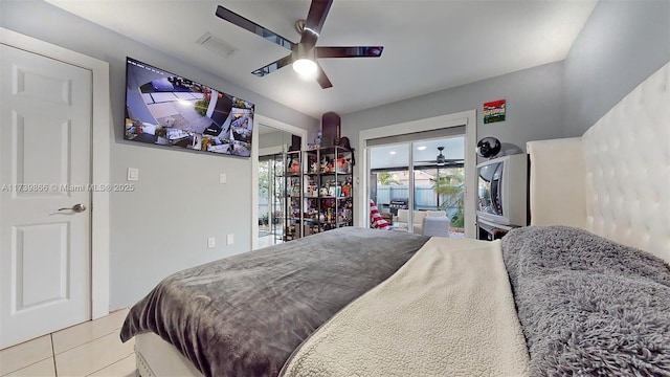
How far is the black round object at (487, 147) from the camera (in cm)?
254.9
